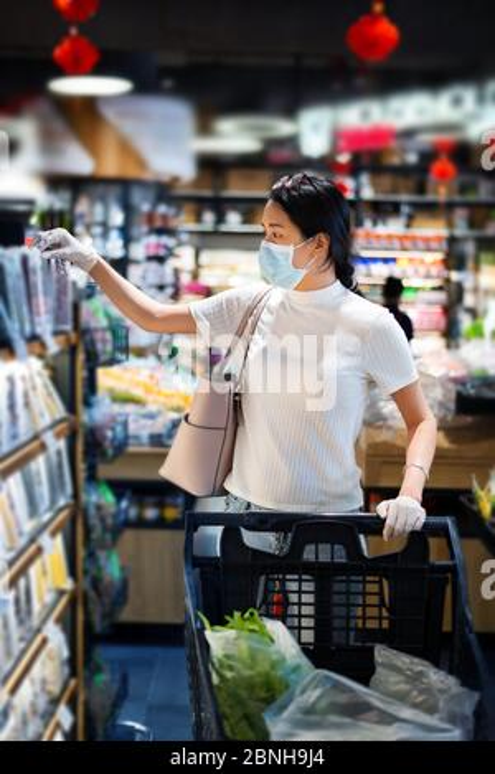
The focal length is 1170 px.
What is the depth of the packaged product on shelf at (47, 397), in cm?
352.9
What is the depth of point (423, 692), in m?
1.37
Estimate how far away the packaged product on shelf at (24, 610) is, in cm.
323.6
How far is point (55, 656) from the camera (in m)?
3.53
